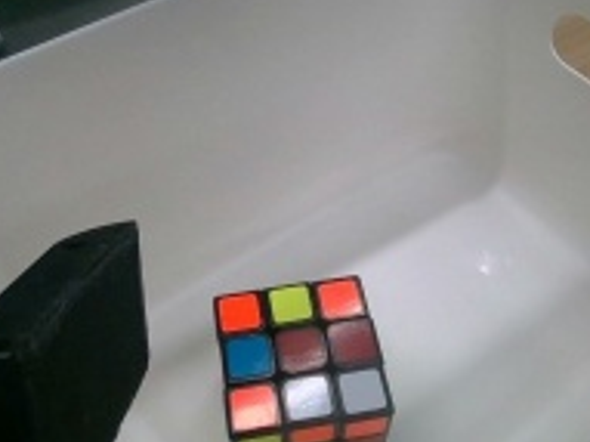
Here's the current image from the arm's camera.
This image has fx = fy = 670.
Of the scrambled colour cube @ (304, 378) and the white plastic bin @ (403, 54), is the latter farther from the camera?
yes
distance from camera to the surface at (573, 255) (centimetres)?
Looks like 33.6 cm.
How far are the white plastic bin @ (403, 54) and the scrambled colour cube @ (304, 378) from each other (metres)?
Best guess: 0.162 m.
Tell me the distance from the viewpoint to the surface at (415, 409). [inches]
Looks like 11.4 in.
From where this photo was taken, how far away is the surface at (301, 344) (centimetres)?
23.8 cm, roughly.
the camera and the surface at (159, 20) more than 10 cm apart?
yes
